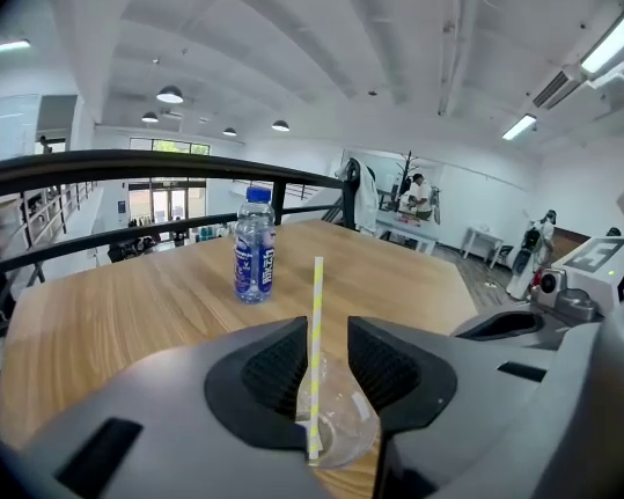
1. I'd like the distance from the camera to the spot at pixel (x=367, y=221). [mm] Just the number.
1068
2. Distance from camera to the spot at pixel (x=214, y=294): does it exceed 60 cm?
nope
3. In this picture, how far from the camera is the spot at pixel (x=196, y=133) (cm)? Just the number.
498.2
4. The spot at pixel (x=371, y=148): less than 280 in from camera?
yep
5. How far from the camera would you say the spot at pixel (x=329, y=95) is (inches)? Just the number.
159.7
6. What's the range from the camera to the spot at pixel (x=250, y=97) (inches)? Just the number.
170.0
